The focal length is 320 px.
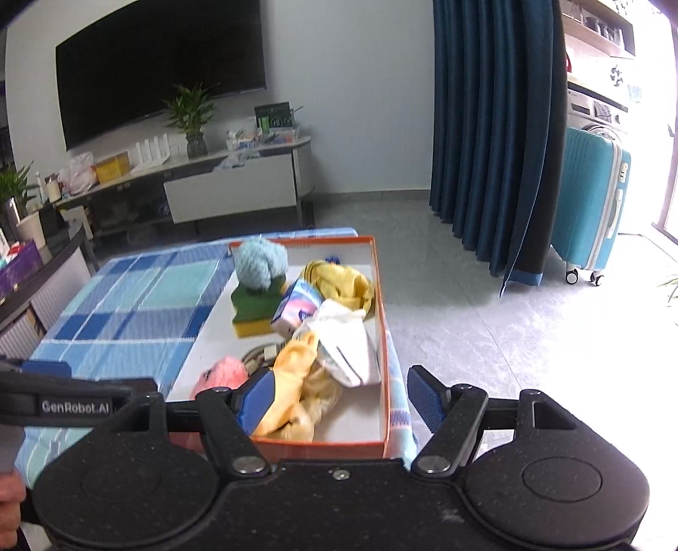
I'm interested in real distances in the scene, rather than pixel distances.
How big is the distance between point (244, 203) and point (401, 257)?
2.358ft

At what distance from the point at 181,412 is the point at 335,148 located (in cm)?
175.4

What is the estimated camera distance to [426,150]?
1.625 metres

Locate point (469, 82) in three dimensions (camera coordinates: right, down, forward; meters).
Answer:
(0.519, -0.873, 0.989)

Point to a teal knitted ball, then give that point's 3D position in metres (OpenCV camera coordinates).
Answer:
(259,263), at (-0.093, -0.039, 0.352)

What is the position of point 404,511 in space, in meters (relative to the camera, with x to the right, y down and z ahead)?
(0.011, 0.037, 0.045)

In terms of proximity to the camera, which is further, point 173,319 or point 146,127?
point 146,127

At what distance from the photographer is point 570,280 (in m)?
1.062

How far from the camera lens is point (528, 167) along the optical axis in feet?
2.579

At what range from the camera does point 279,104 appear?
1.375 meters

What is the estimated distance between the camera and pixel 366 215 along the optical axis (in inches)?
64.98

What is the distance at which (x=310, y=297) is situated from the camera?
0.358 meters

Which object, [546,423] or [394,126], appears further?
[394,126]

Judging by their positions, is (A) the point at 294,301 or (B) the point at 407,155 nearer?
(A) the point at 294,301

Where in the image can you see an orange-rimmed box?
(380, 340)

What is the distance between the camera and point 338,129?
1.546 metres

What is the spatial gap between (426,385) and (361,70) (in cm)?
174.1

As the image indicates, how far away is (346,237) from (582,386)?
0.788 m

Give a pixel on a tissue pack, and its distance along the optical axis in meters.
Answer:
(297, 312), 0.323 meters

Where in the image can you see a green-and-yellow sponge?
(252, 310)

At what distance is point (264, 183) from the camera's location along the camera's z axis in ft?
4.141

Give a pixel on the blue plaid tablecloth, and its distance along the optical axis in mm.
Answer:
(127, 305), 441 mm

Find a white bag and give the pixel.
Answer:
(343, 343)
